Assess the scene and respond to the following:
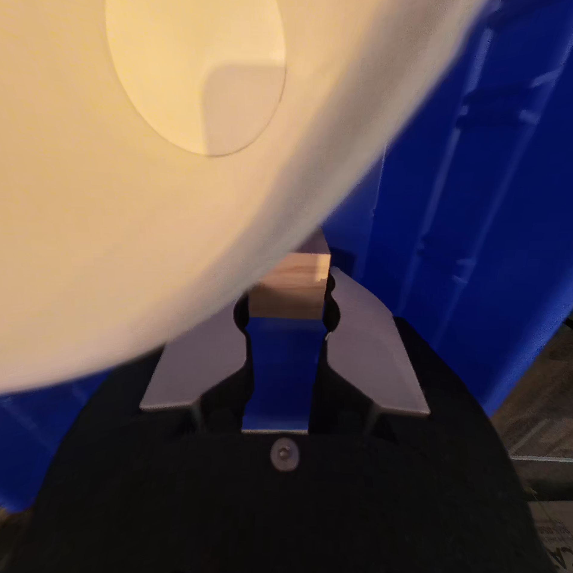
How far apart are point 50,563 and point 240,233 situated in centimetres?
7.5

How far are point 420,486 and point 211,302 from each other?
0.083m

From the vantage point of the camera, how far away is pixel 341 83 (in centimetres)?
6.2

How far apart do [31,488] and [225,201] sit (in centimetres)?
19.3

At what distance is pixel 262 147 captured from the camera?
10.5cm

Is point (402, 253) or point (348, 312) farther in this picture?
point (402, 253)

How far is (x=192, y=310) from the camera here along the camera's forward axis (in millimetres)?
94

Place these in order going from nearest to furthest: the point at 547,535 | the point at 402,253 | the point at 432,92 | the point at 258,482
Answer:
1. the point at 258,482
2. the point at 432,92
3. the point at 402,253
4. the point at 547,535

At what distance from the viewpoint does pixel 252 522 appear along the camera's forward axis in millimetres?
41

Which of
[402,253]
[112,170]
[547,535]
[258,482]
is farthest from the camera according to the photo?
[547,535]

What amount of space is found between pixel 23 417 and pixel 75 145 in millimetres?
148

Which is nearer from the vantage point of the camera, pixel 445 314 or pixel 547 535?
pixel 445 314

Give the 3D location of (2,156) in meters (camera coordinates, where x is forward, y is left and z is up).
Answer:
(0.065, 0.076, 0.035)

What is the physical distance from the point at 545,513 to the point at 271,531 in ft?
9.418

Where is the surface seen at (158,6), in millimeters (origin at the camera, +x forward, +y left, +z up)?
(81, 42, 93)

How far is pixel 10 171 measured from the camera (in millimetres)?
65

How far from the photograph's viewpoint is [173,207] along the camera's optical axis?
3.09 inches

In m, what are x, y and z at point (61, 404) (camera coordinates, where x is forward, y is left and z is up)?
(0.148, 0.137, -0.072)

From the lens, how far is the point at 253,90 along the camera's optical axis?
0.093 m

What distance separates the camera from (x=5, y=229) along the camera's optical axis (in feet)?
0.216

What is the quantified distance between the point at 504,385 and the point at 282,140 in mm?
101

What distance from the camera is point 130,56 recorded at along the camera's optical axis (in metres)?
0.086

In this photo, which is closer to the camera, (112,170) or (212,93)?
(112,170)
